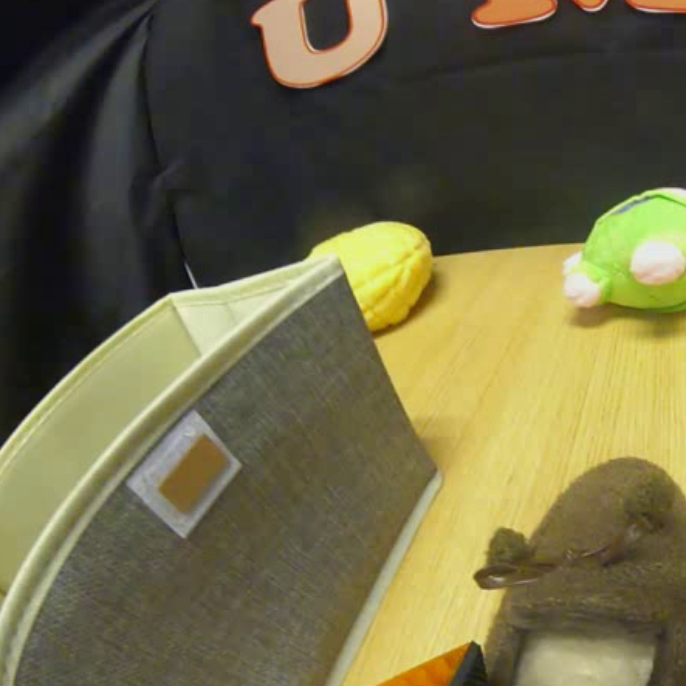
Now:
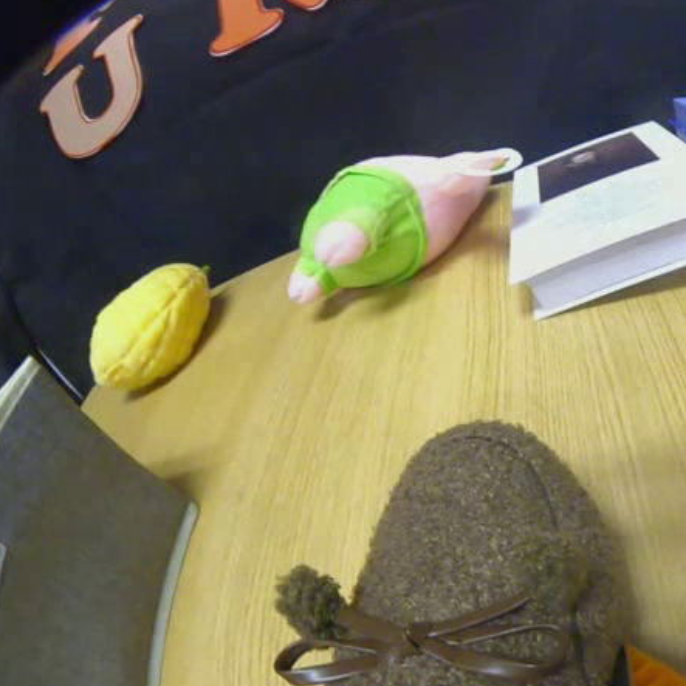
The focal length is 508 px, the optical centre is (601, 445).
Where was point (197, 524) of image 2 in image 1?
[441, 496]
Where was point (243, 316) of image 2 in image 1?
[467, 296]
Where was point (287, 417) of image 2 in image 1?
[558, 415]
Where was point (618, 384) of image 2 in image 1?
out of view
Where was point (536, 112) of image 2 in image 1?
out of view
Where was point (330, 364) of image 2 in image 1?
[607, 372]
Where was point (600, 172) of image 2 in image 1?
out of view
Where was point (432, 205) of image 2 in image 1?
out of view
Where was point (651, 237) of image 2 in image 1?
out of view
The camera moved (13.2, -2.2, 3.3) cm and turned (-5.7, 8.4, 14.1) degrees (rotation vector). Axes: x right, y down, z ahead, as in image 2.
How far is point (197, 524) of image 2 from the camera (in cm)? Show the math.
Same point in image 1: (441, 496)
Lens distortion: too large to triangulate
Estimated depth ≈ 25.8 cm
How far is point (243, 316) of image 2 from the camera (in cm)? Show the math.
Same point in image 1: (467, 296)
Lens distortion: too large to triangulate
Estimated depth ≈ 44.3 cm
